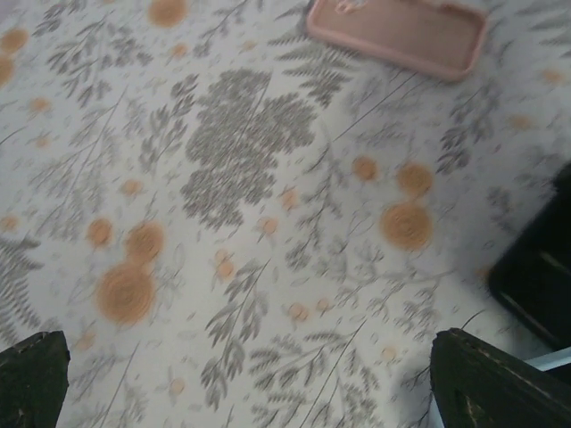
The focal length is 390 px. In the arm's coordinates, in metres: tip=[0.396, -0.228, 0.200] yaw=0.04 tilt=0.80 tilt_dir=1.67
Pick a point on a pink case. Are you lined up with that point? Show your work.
Pink case: pixel (396, 31)
Where the gripper would land, going straight down: (265, 357)
Error right in the picture: about 0.129 m
Error up in the picture: about 0.280 m
Picture right, in the arm's axes = (cos(yaw), sin(yaw)) = (cos(0.04), sin(0.04)) = (0.999, 0.040)
Picture up, in the arm's axes = (-sin(yaw), cos(yaw)) = (-0.040, 0.999)
Move = error right * picture right + error up * picture up = 0.129 * (0.999, 0.040) + 0.280 * (-0.040, 0.999) = (0.118, 0.285) m
New position = tip + move = (0.396, -0.228) + (0.118, 0.285) = (0.514, 0.057) m
Length of the move = sqrt(0.118^2 + 0.285^2) = 0.308 m
Lined up (within 0.02 m)? 0.308 >= 0.02, so no
